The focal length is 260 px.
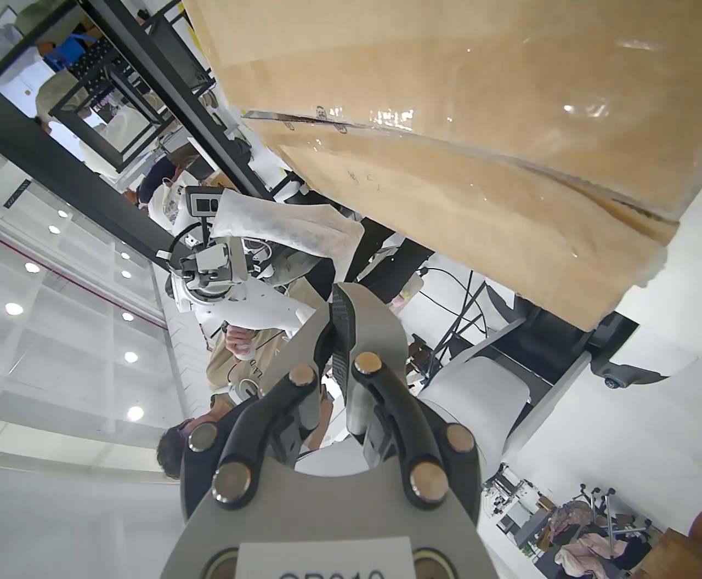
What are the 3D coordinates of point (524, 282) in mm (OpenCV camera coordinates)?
(108, -3, 156)

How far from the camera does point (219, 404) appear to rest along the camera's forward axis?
0.948 metres

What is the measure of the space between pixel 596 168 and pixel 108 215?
80.4 centimetres

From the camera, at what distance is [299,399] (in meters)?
0.077

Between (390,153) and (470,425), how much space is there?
22.31 inches

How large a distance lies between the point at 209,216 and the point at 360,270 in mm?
673

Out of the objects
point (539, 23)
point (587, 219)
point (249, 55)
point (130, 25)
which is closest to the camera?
point (539, 23)

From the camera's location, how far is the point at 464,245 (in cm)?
17.6

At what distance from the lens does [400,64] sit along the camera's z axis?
0.091 meters

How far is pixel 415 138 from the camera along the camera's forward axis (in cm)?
11.9

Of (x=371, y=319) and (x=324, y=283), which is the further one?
(x=324, y=283)

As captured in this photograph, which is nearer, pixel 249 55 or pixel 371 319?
pixel 371 319

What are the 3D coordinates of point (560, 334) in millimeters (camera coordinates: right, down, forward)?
(623, 133, 741)

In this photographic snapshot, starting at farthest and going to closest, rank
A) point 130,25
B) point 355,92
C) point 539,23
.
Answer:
point 130,25 → point 355,92 → point 539,23

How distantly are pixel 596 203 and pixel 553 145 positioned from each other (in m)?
0.025

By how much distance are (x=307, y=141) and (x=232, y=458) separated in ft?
0.718

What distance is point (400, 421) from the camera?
69 millimetres

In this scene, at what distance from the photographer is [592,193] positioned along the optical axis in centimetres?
7.4

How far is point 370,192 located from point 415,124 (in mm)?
117

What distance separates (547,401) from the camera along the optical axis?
582 mm

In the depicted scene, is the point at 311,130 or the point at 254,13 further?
the point at 311,130

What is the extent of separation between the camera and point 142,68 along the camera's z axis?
614mm

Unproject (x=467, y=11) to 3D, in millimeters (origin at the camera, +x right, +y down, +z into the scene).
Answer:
(33, -75, 64)
